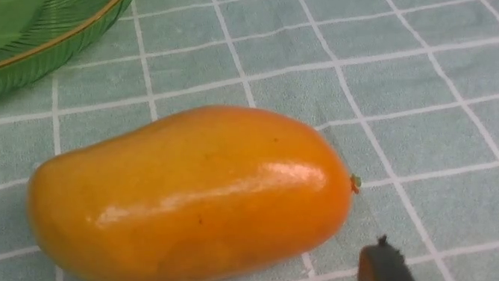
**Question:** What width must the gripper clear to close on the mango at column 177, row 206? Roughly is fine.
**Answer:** 6cm

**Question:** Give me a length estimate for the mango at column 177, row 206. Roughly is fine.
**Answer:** 11cm

